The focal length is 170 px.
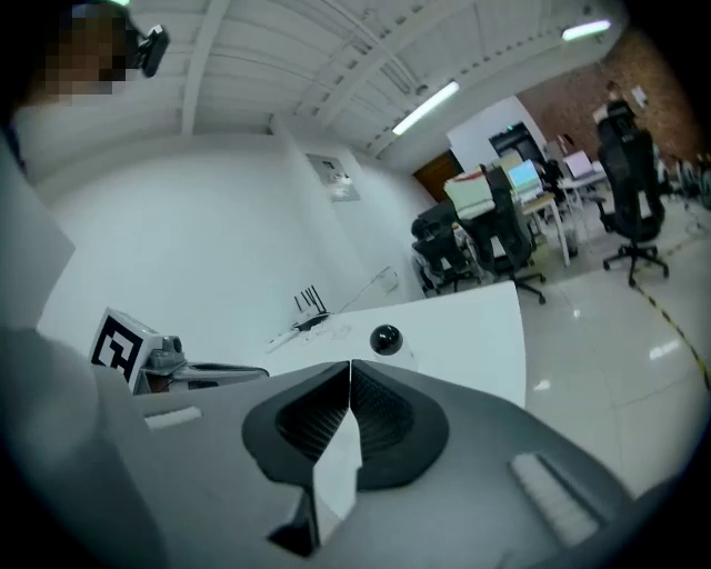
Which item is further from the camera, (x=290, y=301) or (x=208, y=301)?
(x=290, y=301)

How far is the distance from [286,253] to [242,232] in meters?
0.354

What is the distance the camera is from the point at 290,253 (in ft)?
4.161

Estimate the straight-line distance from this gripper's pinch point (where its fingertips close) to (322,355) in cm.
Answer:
51.5

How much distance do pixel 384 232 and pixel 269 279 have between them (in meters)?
1.308

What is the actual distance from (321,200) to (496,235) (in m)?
1.487

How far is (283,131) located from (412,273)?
2.164m

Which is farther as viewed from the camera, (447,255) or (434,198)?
(434,198)

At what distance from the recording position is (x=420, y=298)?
6.551 feet

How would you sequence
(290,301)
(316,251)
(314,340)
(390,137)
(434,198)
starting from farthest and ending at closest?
(434,198)
(390,137)
(316,251)
(290,301)
(314,340)

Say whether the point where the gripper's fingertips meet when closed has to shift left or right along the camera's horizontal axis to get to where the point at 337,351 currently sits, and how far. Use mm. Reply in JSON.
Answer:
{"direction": "left", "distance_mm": 45}

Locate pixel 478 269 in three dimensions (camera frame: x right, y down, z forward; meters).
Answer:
(1.743, -0.139, 2.020)

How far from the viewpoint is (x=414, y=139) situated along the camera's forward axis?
2579mm

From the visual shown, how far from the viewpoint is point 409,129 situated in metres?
2.474

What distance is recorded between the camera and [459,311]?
0.408 meters

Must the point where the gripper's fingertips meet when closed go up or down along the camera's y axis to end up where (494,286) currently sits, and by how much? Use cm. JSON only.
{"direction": "up", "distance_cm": 3.4}

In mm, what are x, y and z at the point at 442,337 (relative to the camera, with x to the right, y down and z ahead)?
(209, 134, 353)

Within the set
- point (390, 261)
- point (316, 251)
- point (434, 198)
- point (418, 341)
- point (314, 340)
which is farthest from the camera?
point (434, 198)

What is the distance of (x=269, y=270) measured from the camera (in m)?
1.127

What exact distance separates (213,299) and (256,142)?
155.0 cm

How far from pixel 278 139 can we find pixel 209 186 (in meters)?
0.971

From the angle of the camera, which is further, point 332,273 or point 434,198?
point 434,198

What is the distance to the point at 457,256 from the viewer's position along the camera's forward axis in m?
1.808

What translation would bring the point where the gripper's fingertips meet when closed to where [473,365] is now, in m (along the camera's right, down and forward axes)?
(0.215, 0.094, 0.128)

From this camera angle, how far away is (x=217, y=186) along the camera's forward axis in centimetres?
97.2

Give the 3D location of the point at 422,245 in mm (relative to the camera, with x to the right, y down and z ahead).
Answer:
(801, -394, 1822)

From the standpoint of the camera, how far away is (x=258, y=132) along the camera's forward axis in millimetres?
1358
